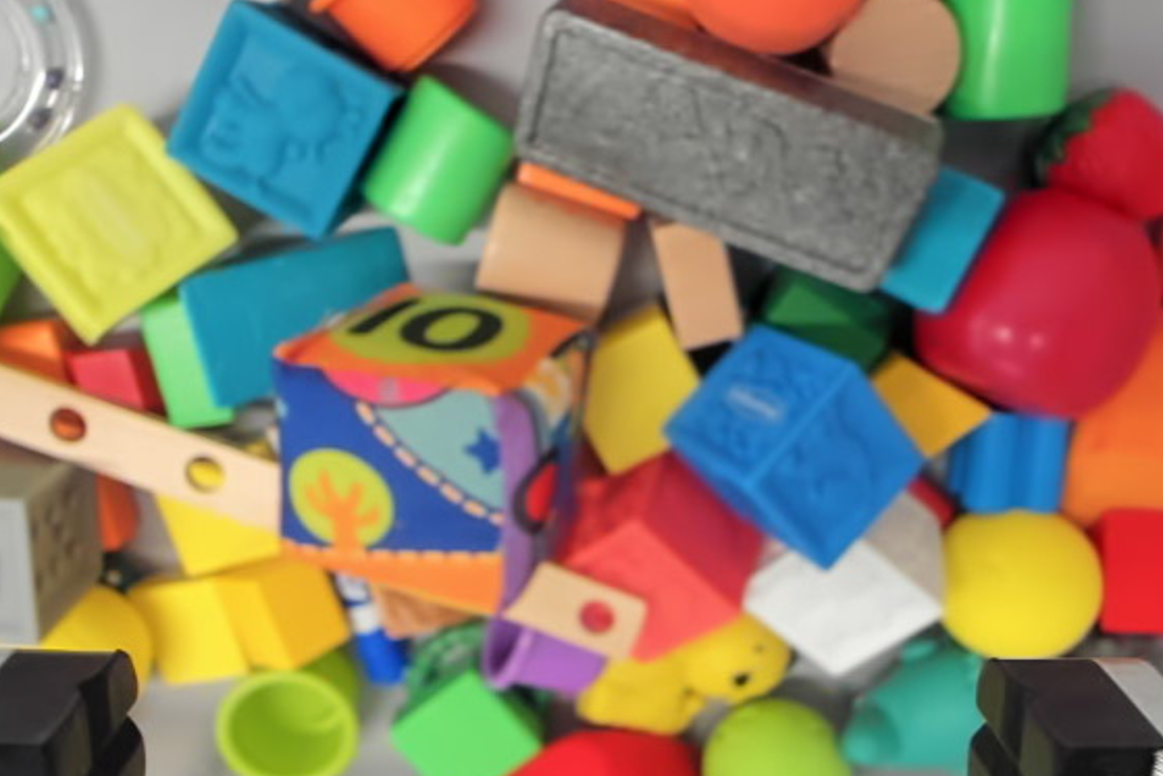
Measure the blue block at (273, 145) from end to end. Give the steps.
True size ≈ 5.6 cm
Edges: (246, 201), (324, 45)
Size in the image = √((324 - 246)² + (201 - 45)²) = 174 px
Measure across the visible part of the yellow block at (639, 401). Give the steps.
True size ≈ 4.8 cm
Edges: (604, 336), (667, 450)
Size in the image = √((667 - 604)² + (450 - 336)²) = 130 px
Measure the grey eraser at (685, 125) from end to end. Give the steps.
True size ≈ 12.7 cm
Edges: (531, 67), (916, 214)
Size in the image = √((916 - 531)² + (214 - 67)²) = 412 px
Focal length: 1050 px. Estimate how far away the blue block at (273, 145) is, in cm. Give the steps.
Depth = focal length × true size / size in the image = 1050 × 5.6 / 174 = 33.8 cm
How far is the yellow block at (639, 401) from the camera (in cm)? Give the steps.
Depth = focal length × true size / size in the image = 1050 × 4.8 / 130 = 38.8 cm
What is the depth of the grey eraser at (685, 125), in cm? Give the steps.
Depth = focal length × true size / size in the image = 1050 × 12.7 / 412 = 32.4 cm
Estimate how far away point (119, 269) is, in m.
0.342
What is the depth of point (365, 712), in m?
0.467
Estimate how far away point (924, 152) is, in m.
0.313
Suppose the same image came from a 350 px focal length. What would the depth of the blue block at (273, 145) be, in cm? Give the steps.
Depth = focal length × true size / size in the image = 350 × 5.6 / 174 = 11.3 cm
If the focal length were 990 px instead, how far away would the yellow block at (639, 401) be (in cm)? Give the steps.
Depth = focal length × true size / size in the image = 990 × 4.8 / 130 = 36.6 cm
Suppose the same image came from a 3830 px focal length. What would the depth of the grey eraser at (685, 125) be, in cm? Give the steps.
Depth = focal length × true size / size in the image = 3830 × 12.7 / 412 = 118.1 cm
